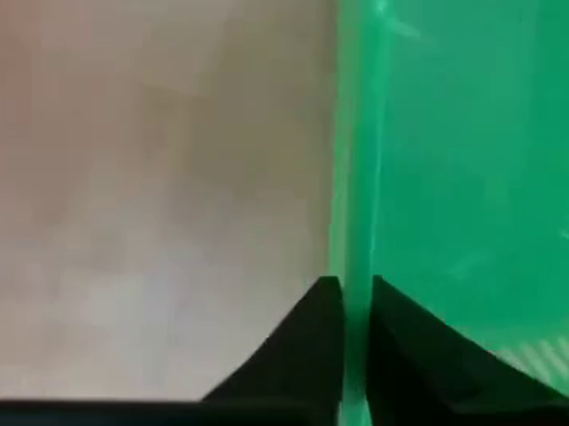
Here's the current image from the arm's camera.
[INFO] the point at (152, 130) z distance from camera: 126 mm
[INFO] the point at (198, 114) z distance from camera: 127 mm
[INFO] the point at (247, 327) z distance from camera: 151 mm
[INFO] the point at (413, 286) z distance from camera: 157 mm
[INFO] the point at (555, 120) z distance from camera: 147 mm
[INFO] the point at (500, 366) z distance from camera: 66 mm
